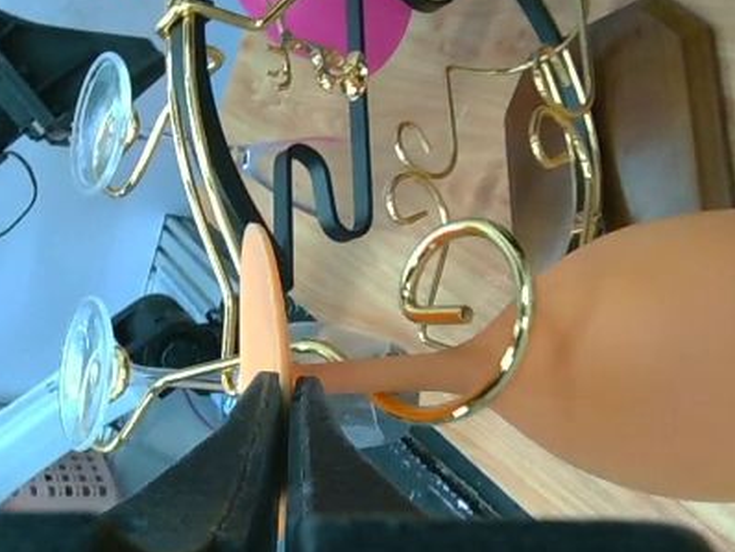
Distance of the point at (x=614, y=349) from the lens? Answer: 16.9 centimeters
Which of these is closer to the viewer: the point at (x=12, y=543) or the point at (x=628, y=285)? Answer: the point at (x=12, y=543)
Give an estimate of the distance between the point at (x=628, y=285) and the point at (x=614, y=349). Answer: 1.6 centimeters
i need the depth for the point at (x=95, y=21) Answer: 78.8 centimeters
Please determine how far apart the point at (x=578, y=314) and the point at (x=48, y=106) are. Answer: 38.9 centimeters
